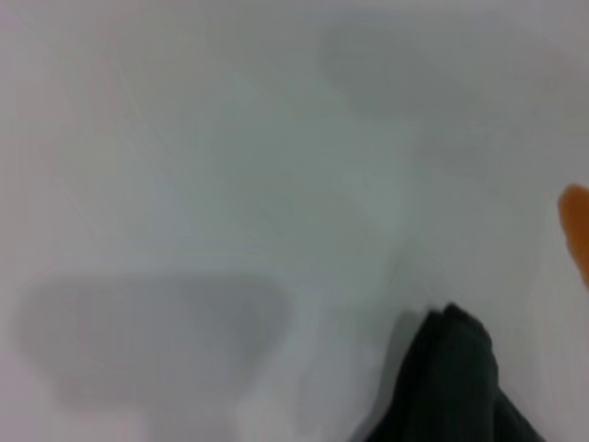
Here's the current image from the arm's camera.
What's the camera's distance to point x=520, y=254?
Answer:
0.263 meters
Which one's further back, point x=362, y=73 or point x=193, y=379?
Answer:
point x=362, y=73
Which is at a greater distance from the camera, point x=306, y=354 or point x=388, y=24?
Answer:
point x=388, y=24
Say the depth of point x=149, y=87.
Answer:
0.272 meters
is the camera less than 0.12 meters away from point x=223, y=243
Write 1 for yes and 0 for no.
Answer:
0
